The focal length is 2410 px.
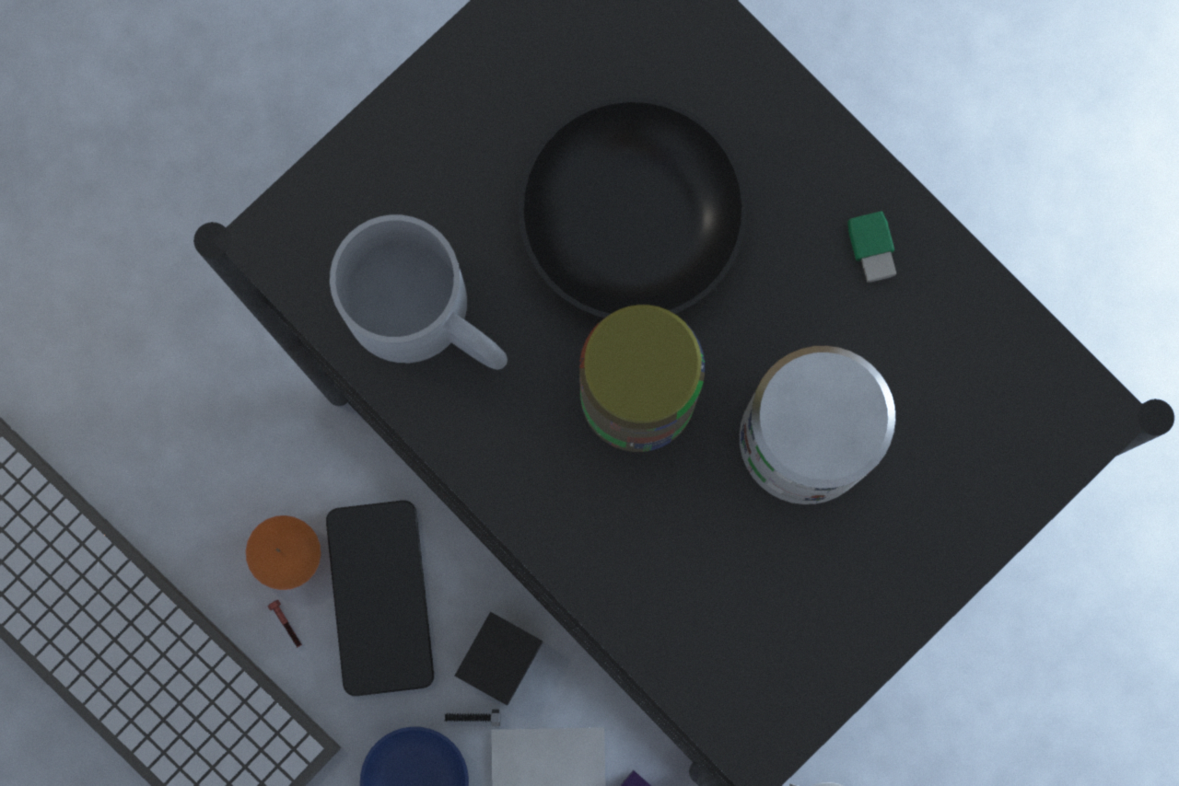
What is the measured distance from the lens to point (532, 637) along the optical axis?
1.979 meters

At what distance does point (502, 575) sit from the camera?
2.022 metres

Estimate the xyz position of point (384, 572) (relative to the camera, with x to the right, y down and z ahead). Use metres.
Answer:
(-0.172, 0.150, 2.015)

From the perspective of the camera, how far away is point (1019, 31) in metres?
2.081

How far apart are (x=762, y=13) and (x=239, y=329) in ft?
1.725

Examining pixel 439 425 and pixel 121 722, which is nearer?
pixel 439 425

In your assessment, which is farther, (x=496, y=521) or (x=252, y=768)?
(x=252, y=768)

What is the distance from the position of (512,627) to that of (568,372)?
66.5 centimetres

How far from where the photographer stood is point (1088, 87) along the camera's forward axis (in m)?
2.075

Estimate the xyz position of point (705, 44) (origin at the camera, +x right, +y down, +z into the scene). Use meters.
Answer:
(0.066, -0.199, 1.373)

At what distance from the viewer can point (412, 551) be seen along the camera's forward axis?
2.017 m

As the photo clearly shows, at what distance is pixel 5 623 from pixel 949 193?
875 millimetres

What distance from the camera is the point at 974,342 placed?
1.351 m

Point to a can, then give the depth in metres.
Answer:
[816,424], 1.235 metres

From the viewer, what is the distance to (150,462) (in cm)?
203.5

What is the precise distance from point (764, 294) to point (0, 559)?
90.3 centimetres

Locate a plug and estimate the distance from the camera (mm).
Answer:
(872, 245), 1347 mm

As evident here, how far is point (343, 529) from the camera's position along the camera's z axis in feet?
6.624
